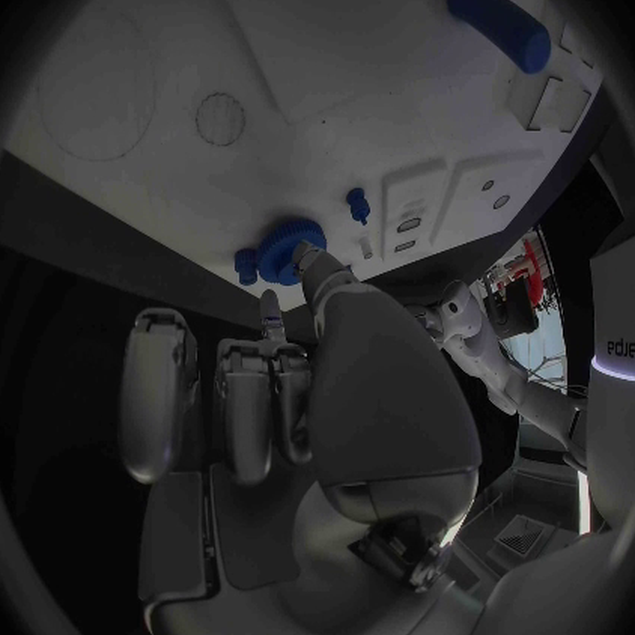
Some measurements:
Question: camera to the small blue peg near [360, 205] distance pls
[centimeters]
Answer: roughly 13.4 cm

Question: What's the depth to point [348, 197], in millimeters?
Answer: roughly 139 mm

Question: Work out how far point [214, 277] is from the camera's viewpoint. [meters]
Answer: roughly 0.193 m

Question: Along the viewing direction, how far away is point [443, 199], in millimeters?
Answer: roughly 157 mm

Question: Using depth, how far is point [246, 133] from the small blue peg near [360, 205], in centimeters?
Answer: roughly 8.5 cm

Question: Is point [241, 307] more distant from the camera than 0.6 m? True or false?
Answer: false

